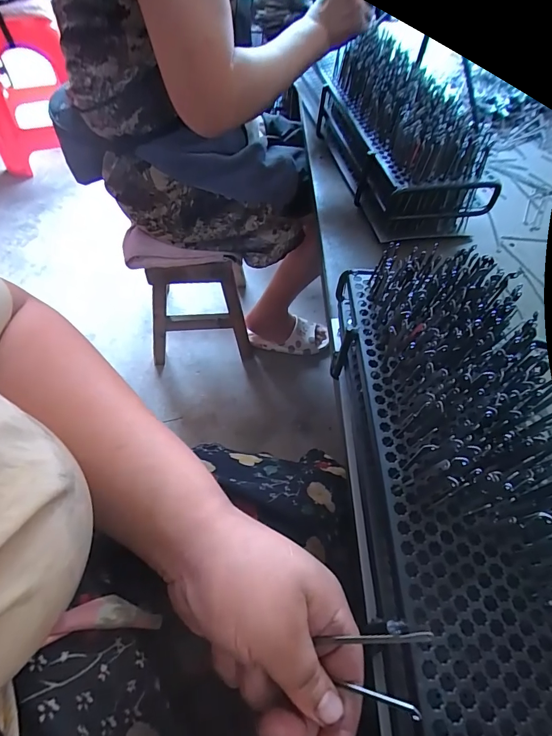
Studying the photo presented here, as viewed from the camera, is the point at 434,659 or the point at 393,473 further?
the point at 393,473

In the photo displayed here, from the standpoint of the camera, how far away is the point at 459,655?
8.34 inches

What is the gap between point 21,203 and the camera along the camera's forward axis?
136.9 cm

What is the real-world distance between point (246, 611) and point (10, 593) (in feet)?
0.336

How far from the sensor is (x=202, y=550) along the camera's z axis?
20.2 centimetres

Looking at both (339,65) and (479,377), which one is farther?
(339,65)

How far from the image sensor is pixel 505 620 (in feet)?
0.736

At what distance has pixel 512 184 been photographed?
668 millimetres

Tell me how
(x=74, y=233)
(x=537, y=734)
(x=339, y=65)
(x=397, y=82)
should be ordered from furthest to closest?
(x=74, y=233) → (x=339, y=65) → (x=397, y=82) → (x=537, y=734)

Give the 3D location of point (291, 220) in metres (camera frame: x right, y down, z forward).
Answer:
(0.030, -0.296, 0.779)

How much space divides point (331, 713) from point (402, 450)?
0.156m

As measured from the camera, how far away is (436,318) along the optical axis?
306 mm

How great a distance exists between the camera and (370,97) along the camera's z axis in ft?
1.873

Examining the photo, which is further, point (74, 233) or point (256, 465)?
point (74, 233)

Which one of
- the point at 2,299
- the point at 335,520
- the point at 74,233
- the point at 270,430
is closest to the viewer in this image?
the point at 2,299

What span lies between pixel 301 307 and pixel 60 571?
3.458ft

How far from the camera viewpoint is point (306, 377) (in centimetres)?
102.3

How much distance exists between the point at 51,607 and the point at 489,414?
25.5cm

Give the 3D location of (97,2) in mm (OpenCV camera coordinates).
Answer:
(-224, -459, 487)

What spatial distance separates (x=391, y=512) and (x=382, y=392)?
0.095 meters

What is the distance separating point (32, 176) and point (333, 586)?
164.9cm

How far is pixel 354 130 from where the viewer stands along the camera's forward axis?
62.4cm

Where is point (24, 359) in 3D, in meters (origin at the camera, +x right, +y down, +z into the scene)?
(-0.160, -0.005, 0.247)
